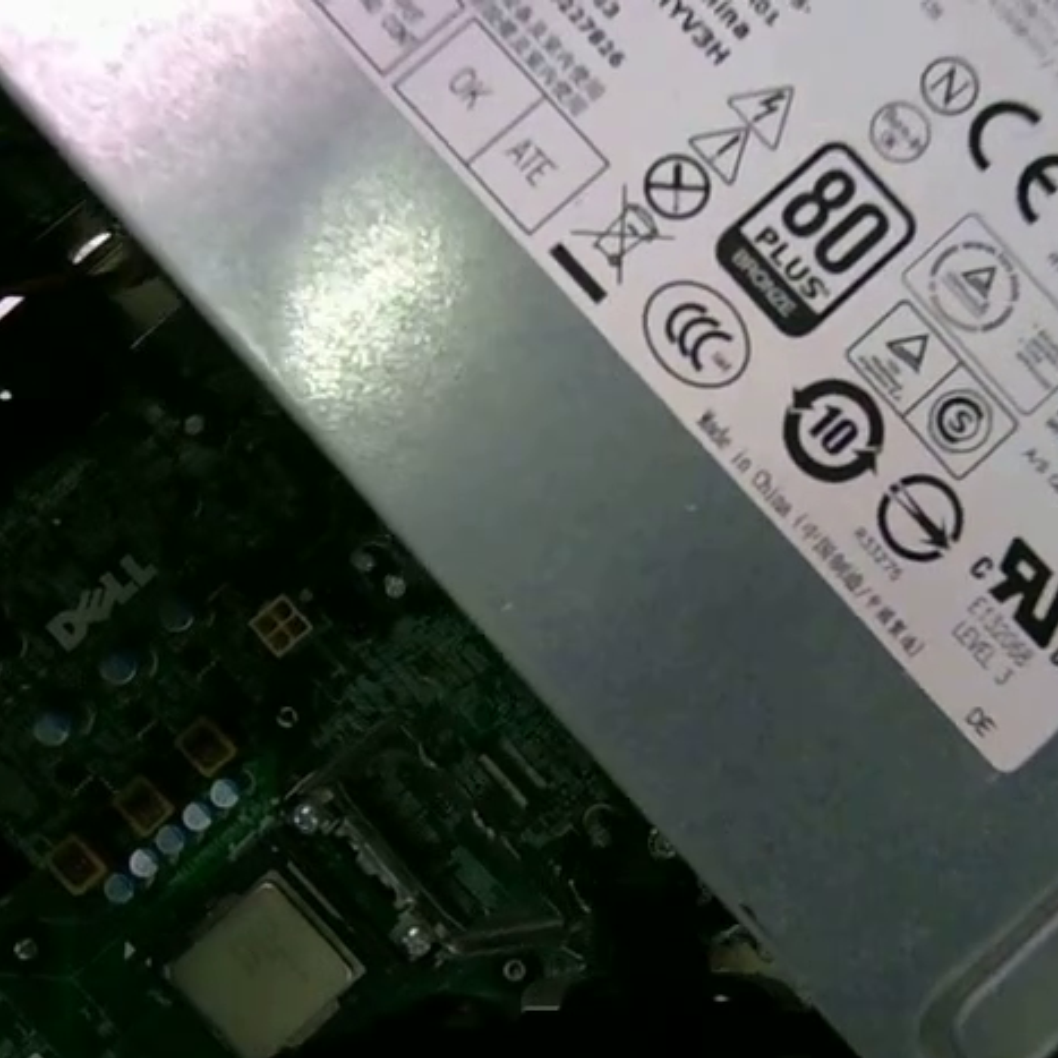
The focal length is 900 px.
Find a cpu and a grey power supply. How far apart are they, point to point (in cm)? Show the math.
Cpu: at (266, 963), depth ≈ 19.0 cm
Grey power supply: at (775, 454), depth ≈ 6.0 cm
Gap across the image ≈ 12.4 cm
Depth gap = 19.0 - 6.0 = 13.0 cm
Total distance = √(gap across the image² + depth gap²) = √(12.4² + 13.0²) = 18.0 cm
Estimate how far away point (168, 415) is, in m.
0.198
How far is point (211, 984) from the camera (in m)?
0.190
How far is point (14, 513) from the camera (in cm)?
19.6
